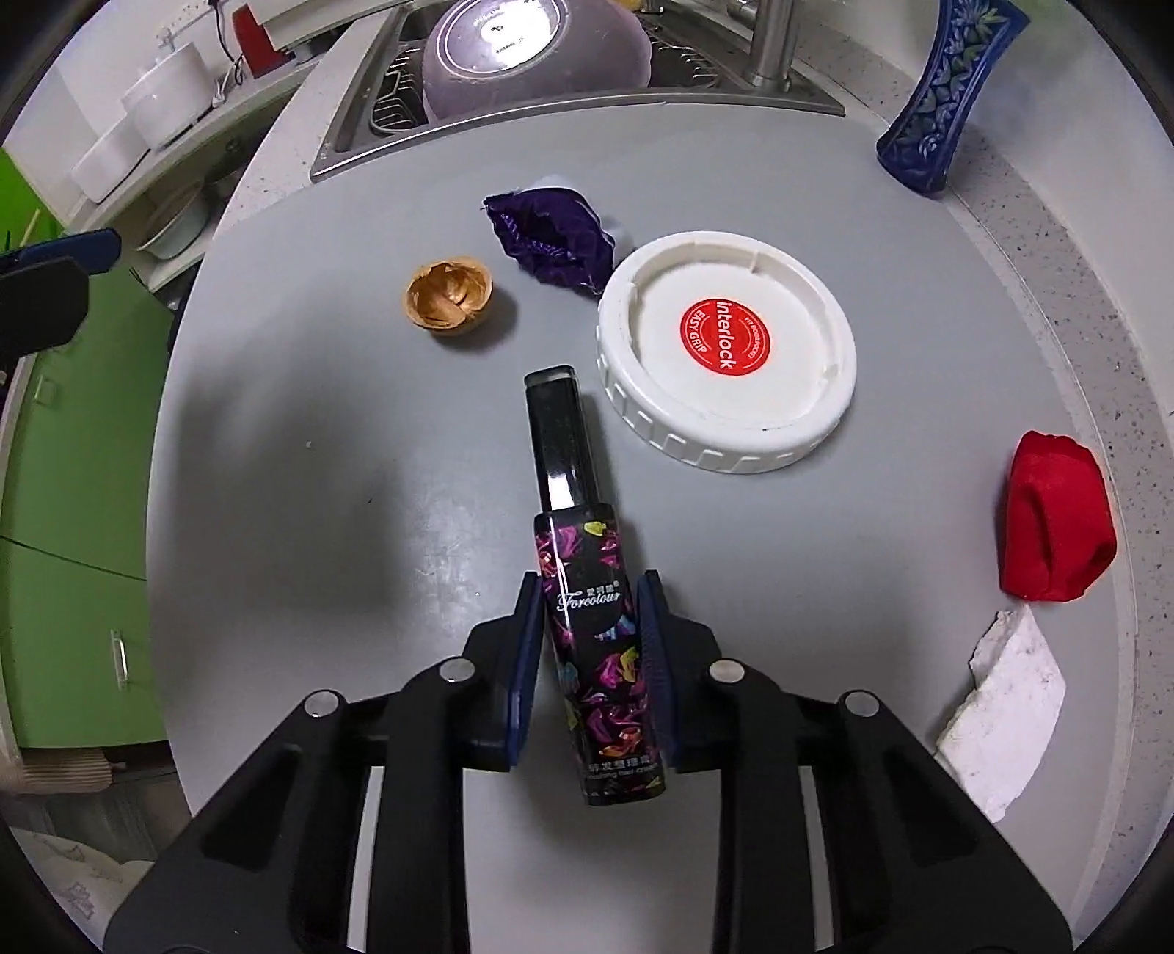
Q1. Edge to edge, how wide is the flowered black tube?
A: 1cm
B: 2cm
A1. B

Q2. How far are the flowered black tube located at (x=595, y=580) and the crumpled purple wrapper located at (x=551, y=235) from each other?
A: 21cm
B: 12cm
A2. B

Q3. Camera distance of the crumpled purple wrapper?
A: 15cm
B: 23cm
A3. A

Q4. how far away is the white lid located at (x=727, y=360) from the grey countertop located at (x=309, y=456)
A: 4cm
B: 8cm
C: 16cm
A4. C

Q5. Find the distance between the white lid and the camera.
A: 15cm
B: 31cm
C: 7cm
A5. A

